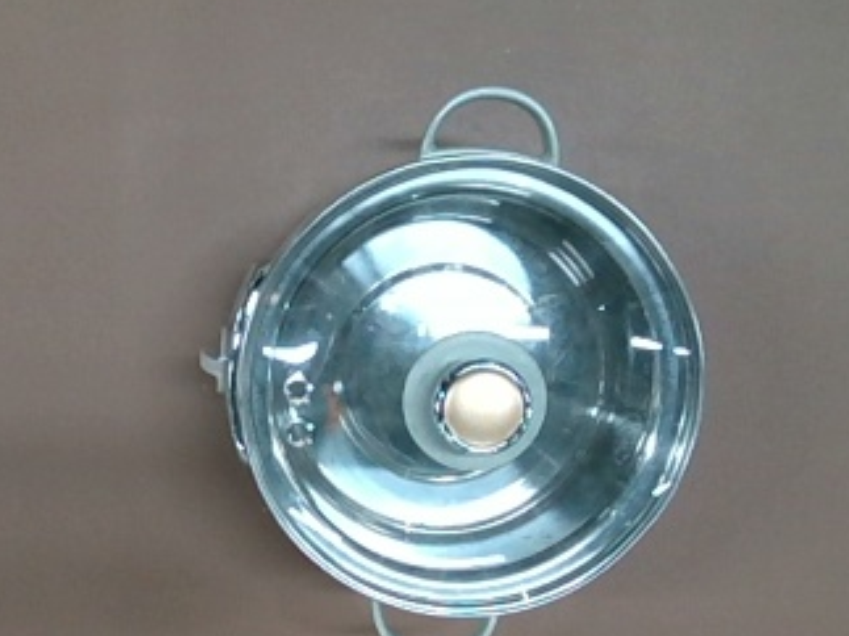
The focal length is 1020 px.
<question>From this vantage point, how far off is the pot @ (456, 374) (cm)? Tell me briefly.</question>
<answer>I'd estimate 48.2 cm.</answer>
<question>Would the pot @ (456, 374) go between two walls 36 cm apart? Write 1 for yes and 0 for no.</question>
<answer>1</answer>
